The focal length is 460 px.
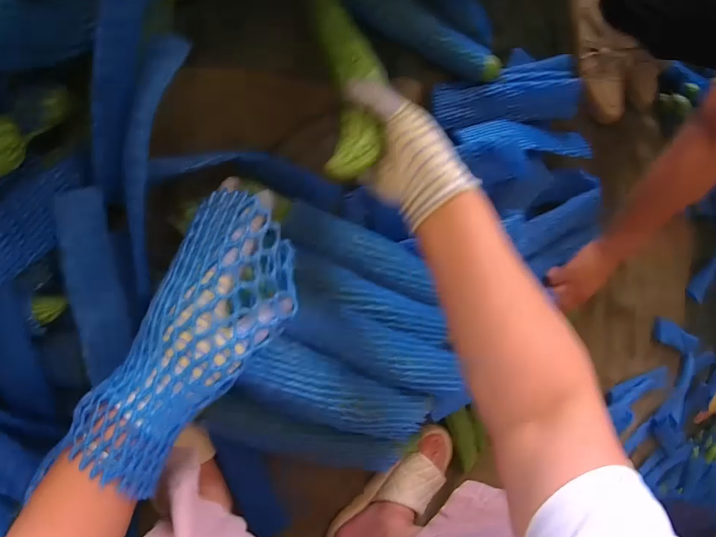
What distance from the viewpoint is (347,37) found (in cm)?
41.4

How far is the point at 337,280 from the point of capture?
0.46 m

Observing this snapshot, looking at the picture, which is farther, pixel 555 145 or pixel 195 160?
pixel 555 145

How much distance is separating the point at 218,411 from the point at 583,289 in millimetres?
526

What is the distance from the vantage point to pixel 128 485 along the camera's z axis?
24.4cm

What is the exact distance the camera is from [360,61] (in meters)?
0.38

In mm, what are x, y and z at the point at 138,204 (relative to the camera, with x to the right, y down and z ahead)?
(-183, -53, 348)

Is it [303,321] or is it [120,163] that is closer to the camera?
[120,163]

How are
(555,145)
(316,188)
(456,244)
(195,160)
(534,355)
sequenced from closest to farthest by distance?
(534,355), (456,244), (195,160), (316,188), (555,145)

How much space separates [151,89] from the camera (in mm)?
328

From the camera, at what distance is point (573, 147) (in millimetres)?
613

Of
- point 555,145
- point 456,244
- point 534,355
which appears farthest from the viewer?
point 555,145

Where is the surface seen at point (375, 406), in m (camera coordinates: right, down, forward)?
(0.019, 0.134, 0.431)

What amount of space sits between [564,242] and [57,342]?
65.4 cm

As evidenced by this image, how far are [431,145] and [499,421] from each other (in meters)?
0.21

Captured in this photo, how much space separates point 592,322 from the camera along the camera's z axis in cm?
75.3

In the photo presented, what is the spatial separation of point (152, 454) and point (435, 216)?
0.27 m

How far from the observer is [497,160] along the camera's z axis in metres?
0.53

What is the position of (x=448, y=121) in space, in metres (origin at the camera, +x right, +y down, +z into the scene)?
(0.118, -0.184, 0.553)

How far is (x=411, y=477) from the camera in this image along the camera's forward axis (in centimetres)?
57.6

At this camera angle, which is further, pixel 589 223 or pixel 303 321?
pixel 589 223

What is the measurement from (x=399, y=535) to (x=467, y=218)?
0.42 m

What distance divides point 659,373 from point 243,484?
905 mm
